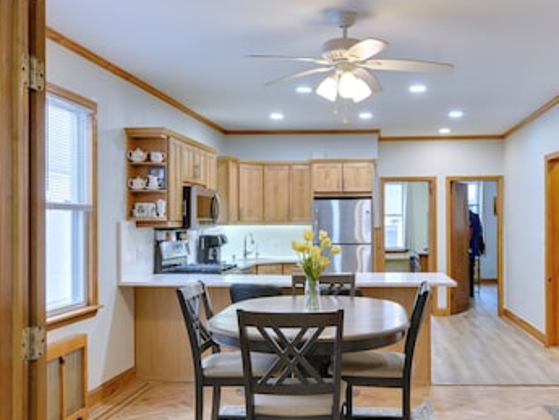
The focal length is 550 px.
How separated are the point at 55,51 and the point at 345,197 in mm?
4069

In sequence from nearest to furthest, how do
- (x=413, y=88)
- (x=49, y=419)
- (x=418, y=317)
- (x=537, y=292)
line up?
1. (x=418, y=317)
2. (x=49, y=419)
3. (x=413, y=88)
4. (x=537, y=292)

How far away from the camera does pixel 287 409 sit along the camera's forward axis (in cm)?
238

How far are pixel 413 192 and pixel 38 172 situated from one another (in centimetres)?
923

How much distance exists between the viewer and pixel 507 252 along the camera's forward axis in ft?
24.3

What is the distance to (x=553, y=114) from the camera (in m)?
5.42

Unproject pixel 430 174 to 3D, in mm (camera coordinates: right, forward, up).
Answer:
(2136, 7649, 503)

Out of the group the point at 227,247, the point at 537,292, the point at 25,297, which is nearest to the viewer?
the point at 25,297

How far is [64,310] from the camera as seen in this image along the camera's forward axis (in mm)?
3851

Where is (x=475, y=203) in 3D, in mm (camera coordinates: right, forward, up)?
(3953, 10787, 131)

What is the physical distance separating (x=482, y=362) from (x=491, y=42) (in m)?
3.04

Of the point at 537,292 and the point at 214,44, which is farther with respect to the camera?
the point at 537,292

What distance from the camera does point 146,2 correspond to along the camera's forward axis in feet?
10.2

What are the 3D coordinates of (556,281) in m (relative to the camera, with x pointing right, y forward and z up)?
(3.00, 5.69, -0.77)

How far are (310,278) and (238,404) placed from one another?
5.56ft

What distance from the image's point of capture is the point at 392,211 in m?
10.1

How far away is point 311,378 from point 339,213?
4647mm

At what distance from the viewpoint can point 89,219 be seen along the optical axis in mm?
4154

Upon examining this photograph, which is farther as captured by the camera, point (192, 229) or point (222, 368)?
point (192, 229)

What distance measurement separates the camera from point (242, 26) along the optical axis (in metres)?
3.46

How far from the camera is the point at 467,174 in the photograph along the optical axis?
7.55 m

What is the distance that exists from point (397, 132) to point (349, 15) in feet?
14.1

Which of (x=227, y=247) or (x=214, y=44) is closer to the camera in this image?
(x=214, y=44)
